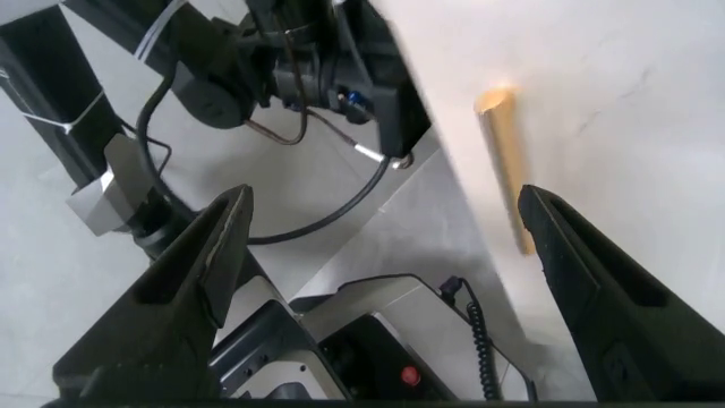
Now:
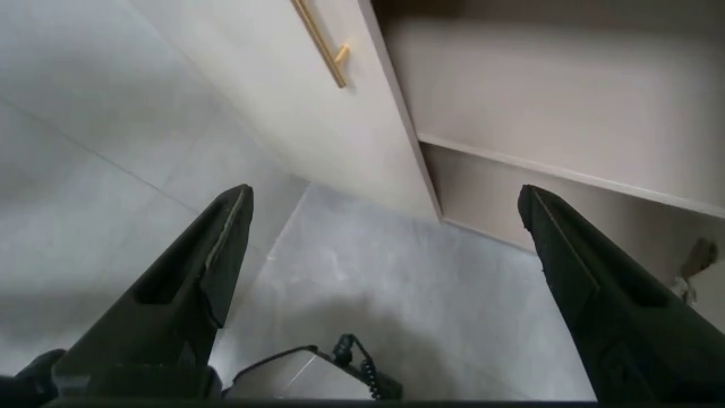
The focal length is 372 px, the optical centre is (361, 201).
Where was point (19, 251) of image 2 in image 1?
[193, 136]
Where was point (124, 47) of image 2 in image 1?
out of view
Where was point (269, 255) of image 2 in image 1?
[381, 208]
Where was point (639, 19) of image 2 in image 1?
out of view
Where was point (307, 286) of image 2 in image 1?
[411, 245]
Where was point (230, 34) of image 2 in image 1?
out of view
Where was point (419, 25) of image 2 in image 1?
out of view
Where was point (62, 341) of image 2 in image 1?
hidden
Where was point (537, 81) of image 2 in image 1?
out of view
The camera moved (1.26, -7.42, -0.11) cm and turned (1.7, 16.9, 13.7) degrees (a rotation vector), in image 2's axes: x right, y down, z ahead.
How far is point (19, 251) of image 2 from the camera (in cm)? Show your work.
Match in image 1: (193, 136)
Lens distortion: small
With the camera's turn undone = (193, 136) rotated by (-1.7, -16.9, -13.7) degrees = (24, 200)
Parallax in y = 200 - 251 = -51 px
Pixels from centre = 200 - 201 = -1 px
Depth = (focal length * move down - pixels from centre * move ahead) / parallax = (372 * (-7.42) - (-1) * (-0.11)) / (-51) = (-2760.24 - 0.11) / (-51) = -2760.35 / (-51) = 54.1 cm
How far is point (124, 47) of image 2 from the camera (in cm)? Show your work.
Match in image 1: out of view, so can't triangulate
Estimated depth: about 55.1 cm
